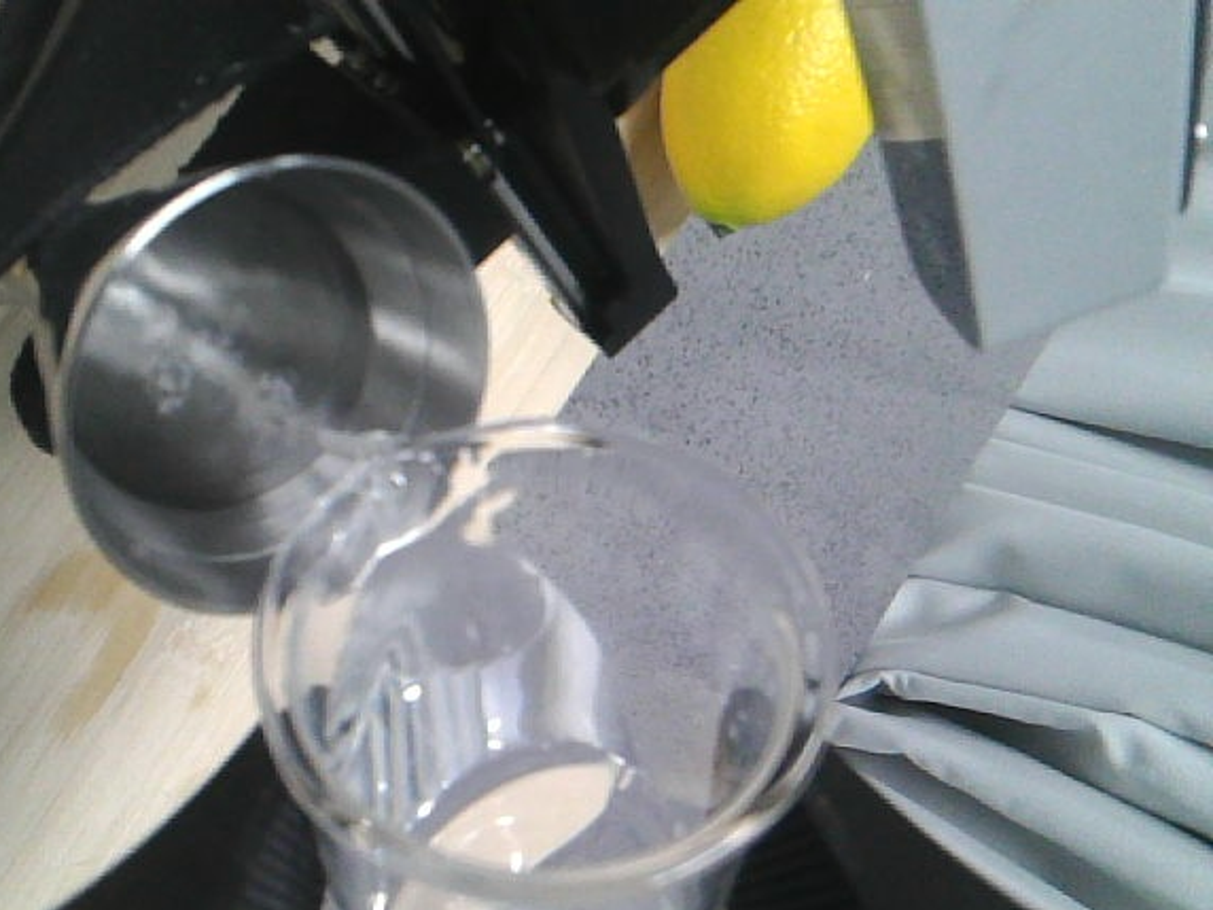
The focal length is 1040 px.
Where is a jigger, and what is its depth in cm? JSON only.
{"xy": [259, 351], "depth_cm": 11.7}
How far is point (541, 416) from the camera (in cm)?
34.2
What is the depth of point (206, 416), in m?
0.116
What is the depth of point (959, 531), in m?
0.602
